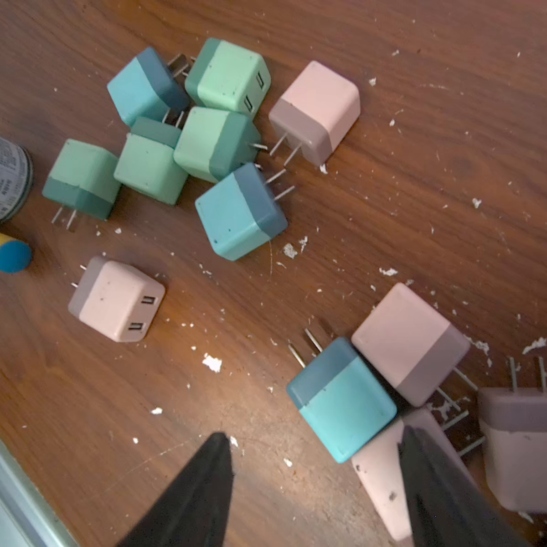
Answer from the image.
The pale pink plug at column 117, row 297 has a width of 2 inches.
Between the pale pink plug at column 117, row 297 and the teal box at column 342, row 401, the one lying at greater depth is the pale pink plug.
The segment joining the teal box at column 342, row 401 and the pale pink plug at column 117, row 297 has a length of 6 inches.
